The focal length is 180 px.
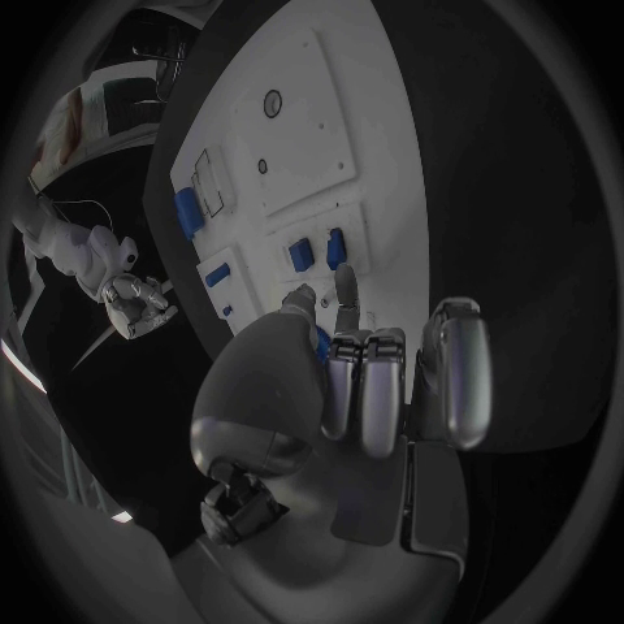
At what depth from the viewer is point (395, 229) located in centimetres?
12.8

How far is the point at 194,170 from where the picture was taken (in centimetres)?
20.7

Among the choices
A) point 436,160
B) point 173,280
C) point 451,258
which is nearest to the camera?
point 436,160

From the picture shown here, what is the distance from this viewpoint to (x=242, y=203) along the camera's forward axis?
192mm

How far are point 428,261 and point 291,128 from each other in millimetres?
146

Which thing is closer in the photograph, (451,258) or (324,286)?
(451,258)

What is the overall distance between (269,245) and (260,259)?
38mm

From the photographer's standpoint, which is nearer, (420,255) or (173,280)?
(420,255)

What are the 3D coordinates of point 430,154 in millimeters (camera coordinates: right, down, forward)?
(84, -93, 91)

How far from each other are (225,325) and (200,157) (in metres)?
0.306

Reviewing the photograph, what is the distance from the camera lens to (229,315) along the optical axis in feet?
1.034

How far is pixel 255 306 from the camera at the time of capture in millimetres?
262

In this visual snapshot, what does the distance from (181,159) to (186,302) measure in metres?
0.402

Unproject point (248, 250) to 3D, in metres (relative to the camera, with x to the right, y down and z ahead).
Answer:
(-0.090, -0.069, 0.225)

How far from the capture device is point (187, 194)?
0.695ft

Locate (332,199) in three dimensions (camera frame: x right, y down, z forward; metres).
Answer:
(0.015, -0.080, 0.142)

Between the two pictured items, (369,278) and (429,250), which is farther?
(369,278)

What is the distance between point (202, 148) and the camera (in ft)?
0.590

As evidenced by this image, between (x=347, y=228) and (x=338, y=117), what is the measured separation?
0.237ft

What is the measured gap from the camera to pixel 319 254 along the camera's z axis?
16.6cm

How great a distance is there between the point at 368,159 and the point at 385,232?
0.161ft

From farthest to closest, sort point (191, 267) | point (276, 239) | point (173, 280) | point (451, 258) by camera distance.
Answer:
point (173, 280)
point (191, 267)
point (276, 239)
point (451, 258)

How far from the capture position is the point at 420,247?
12.4 cm
